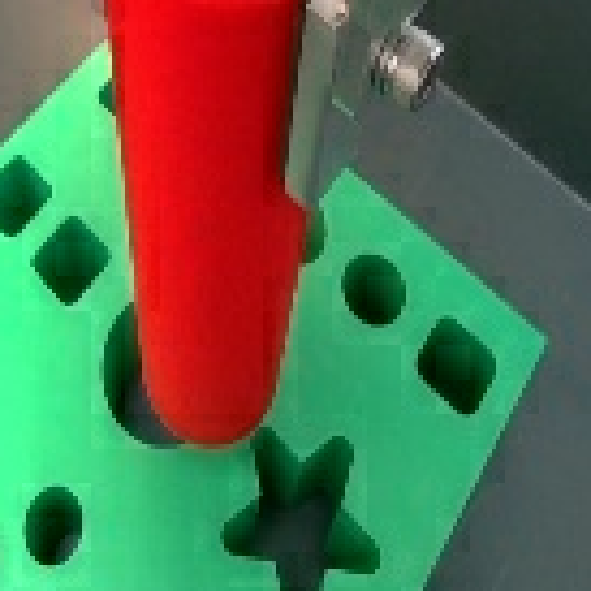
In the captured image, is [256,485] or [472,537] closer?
[256,485]

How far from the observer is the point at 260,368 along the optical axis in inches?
7.79

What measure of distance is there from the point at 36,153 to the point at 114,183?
40mm

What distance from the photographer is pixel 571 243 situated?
0.377 meters

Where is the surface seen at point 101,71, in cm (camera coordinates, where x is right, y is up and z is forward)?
(-9.7, 8.4, 32.2)

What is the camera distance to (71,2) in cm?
40.4

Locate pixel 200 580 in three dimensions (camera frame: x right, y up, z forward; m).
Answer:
(-0.034, -0.075, 0.243)

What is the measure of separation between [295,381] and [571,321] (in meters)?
0.159

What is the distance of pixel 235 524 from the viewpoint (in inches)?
10.20

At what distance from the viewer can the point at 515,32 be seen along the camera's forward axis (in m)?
0.366

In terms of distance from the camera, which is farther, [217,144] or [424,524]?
[424,524]

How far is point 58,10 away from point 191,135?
32.2 cm

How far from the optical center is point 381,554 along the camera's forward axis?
0.256 m

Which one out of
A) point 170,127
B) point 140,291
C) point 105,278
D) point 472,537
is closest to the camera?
point 170,127

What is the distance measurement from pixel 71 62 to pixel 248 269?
27.7 centimetres

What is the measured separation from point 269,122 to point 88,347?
16.6 centimetres

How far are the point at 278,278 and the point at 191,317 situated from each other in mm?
23

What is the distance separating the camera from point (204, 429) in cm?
21.4

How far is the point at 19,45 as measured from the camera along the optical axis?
0.386m

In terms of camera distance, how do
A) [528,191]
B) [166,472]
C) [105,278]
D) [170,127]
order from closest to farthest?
[170,127] < [166,472] < [105,278] < [528,191]

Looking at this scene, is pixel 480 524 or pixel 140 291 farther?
pixel 480 524

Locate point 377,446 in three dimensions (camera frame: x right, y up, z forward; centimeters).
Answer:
(3.0, -4.3, 27.0)

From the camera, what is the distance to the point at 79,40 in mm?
393
